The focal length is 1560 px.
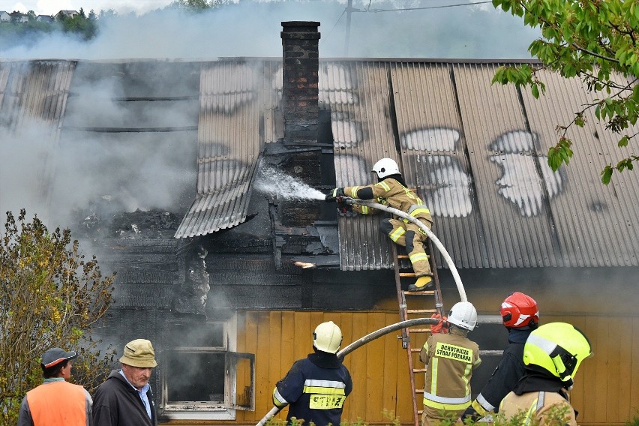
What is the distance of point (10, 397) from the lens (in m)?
12.5

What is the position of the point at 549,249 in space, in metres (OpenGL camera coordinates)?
(2.60, -0.41, -17.61)

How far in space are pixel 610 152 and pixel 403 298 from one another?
4.37 metres

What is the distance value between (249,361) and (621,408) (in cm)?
445

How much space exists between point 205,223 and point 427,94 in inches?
175

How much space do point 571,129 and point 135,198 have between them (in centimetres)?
560

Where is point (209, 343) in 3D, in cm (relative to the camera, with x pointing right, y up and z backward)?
(-127, -151, -1800)

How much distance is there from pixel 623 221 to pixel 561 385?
33.9 ft

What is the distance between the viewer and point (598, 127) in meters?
19.9

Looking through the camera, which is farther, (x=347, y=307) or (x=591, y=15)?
(x=347, y=307)

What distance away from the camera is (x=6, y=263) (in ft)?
41.5

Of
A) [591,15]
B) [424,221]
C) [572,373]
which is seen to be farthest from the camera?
[424,221]

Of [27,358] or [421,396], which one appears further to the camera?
[421,396]

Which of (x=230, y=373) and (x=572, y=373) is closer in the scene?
(x=572, y=373)

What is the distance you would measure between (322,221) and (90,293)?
3.15m

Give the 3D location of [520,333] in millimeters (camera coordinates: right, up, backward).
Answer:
(1410, -843, -10914)

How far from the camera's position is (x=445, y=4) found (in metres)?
64.3

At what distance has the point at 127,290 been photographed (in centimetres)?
1762

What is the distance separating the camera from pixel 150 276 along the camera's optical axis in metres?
17.6

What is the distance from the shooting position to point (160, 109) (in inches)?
811

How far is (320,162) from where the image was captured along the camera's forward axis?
62.7 ft

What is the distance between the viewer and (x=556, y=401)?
792 centimetres

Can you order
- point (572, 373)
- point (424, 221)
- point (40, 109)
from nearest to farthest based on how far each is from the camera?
1. point (572, 373)
2. point (424, 221)
3. point (40, 109)
